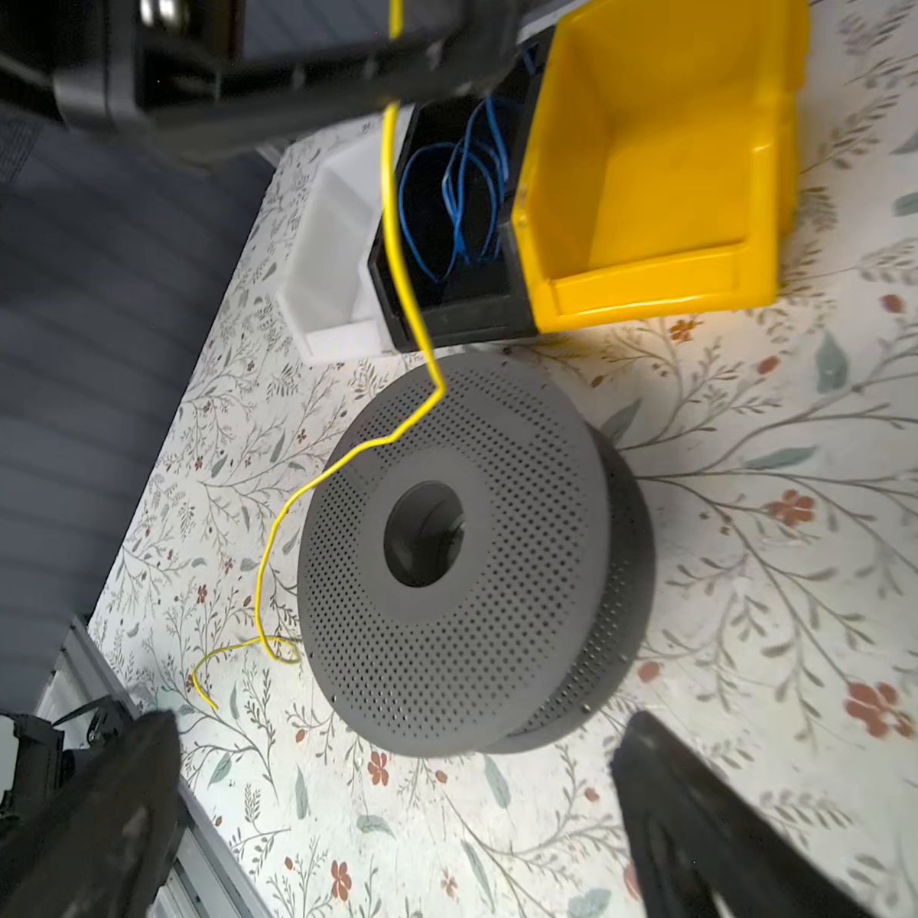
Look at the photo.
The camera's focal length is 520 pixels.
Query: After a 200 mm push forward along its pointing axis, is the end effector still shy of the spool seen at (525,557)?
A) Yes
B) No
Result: B
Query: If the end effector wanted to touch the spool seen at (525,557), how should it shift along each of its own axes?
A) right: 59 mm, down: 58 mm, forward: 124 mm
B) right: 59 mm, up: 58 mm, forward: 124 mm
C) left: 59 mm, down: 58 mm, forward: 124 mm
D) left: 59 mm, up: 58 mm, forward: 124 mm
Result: A
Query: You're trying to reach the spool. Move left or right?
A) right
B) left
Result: A
